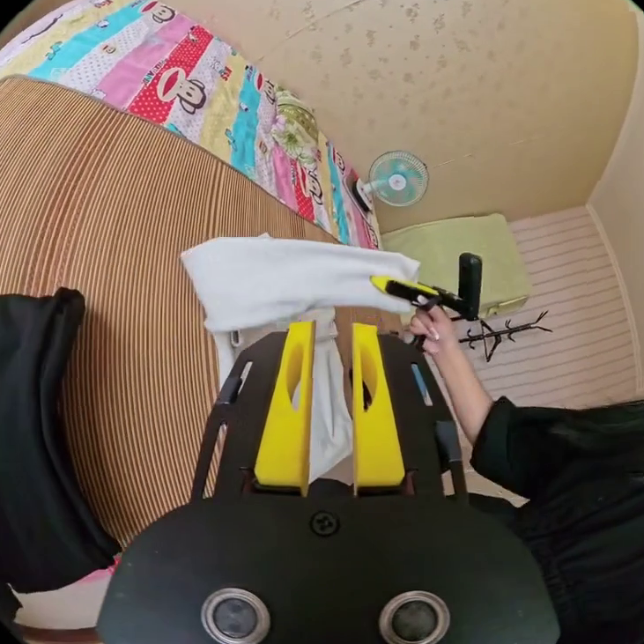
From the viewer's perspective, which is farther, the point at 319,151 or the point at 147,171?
the point at 319,151

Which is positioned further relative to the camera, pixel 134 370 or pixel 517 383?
pixel 517 383

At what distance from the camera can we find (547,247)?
1.848 metres

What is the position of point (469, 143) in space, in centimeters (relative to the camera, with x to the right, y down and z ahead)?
(92.7, -117.1, 118.1)

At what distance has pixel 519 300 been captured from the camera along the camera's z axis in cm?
179.7

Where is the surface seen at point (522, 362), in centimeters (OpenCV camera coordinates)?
(189.5, 37.6, 185.2)

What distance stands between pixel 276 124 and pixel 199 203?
2.015 feet

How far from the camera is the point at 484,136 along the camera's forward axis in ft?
3.622

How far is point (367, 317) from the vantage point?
1030 mm

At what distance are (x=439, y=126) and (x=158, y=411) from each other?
5.786ft

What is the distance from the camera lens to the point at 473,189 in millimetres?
1642

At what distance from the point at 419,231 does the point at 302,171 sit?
1588 mm

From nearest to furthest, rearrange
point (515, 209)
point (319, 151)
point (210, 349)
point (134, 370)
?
1. point (134, 370)
2. point (210, 349)
3. point (319, 151)
4. point (515, 209)

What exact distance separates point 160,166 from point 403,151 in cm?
122.4

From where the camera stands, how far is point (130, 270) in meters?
0.336

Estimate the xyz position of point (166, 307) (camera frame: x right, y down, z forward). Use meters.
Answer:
(-0.271, -0.027, 0.385)

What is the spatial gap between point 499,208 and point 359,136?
161.7 centimetres

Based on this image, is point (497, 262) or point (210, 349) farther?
point (497, 262)

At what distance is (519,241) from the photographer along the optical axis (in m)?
2.000

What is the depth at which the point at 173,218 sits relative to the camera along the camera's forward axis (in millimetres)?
415

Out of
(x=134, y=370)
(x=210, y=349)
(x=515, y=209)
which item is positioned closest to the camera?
(x=134, y=370)

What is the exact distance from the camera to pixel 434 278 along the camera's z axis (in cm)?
205.0

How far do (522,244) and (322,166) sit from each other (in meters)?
2.254
